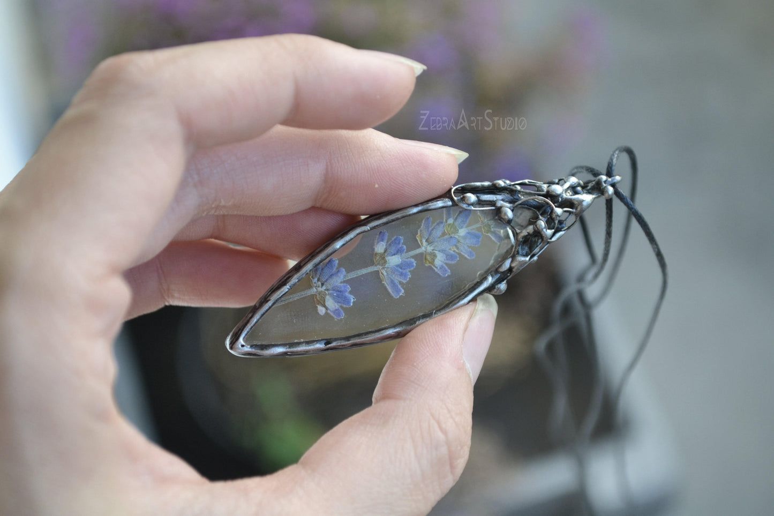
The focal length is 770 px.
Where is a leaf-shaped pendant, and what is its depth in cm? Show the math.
Location: (412, 266)
Edges: (227, 343), (617, 176)
Span in pixels = √((617 - 227)² + (343 - 176)²) = 424 px
Real span ≈ 7.4 cm
Distance from the camera = focal length × real span / span in pixels = 770 × 7.4 / 424 = 13.4 cm
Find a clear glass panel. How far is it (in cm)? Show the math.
Location: (389, 275)
Edges: (245, 338), (507, 226)
Span in pixels = √((507 - 245)² + (338 - 226)²) = 285 px
Real span ≈ 5.0 cm
Distance from the camera = focal length × real span / span in pixels = 770 × 5.0 / 285 = 13.5 cm
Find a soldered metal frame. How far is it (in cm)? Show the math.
Location: (483, 194)
Edges: (226, 343), (619, 179)
Span in pixels = √((619 - 226)² + (343 - 179)²) = 426 px
Real span ≈ 7.4 cm
Distance from the camera = focal length × real span / span in pixels = 770 × 7.4 / 426 = 13.4 cm
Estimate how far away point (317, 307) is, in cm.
13.4
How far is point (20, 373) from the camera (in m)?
0.10
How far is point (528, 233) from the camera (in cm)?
13.4
